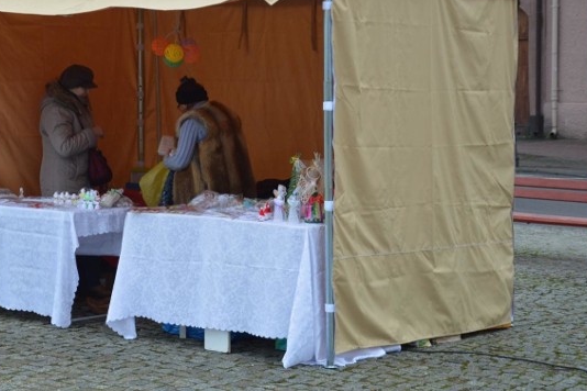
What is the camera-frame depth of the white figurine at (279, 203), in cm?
794.7
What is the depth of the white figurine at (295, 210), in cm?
787.9
